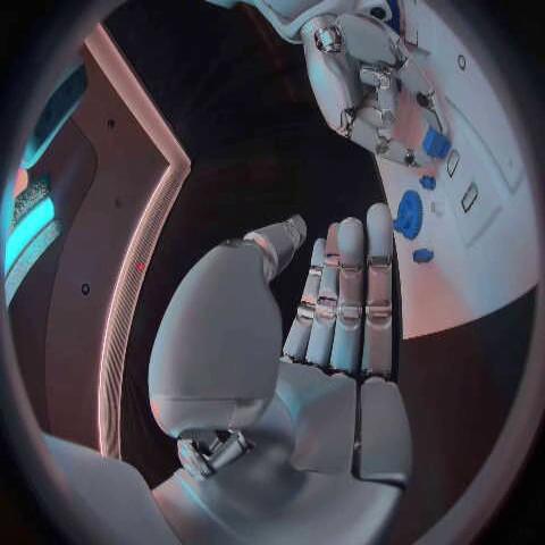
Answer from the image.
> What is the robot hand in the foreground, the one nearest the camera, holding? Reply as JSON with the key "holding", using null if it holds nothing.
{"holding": null}
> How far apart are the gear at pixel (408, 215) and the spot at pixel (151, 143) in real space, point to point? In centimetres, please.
Approximately 157.7 cm.
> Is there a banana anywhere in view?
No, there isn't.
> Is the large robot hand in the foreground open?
Yes, its fingers are stretched out straight.
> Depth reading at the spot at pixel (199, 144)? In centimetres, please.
Approximately 107.1 cm.
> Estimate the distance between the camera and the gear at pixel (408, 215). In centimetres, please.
Approximately 16.5 cm.
